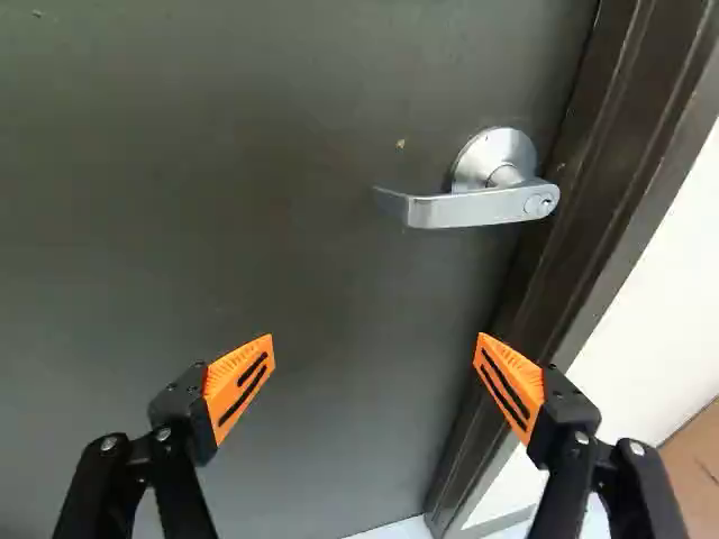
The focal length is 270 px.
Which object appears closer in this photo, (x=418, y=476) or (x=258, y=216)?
(x=258, y=216)

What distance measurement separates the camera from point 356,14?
0.17 m

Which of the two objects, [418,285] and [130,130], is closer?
[130,130]

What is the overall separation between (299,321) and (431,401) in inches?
11.42

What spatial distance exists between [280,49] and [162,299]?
8.93 inches

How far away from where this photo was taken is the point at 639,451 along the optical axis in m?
0.10

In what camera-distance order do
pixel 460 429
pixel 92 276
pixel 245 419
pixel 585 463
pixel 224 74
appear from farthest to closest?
pixel 460 429, pixel 245 419, pixel 92 276, pixel 224 74, pixel 585 463

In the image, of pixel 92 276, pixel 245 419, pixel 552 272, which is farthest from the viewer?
pixel 245 419

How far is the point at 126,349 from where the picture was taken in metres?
0.27

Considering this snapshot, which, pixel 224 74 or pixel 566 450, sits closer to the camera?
pixel 566 450

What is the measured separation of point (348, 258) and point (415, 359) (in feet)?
0.64

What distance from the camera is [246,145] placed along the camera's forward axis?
0.649 ft

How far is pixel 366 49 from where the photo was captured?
0.603 ft

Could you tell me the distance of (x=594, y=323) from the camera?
279 millimetres

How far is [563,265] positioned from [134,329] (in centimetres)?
42.7

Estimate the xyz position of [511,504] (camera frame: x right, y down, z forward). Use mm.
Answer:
(384, 605, 708)

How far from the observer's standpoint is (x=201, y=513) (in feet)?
0.26

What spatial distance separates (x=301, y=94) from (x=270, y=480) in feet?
1.89

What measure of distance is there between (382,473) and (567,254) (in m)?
0.56

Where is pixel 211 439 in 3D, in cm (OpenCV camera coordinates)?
(-7.1, 7.2, 11.9)

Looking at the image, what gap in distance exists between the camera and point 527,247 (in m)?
0.30

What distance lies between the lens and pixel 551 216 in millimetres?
268

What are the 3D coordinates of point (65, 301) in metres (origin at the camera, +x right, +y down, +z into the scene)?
(-0.266, 0.019, 0.228)
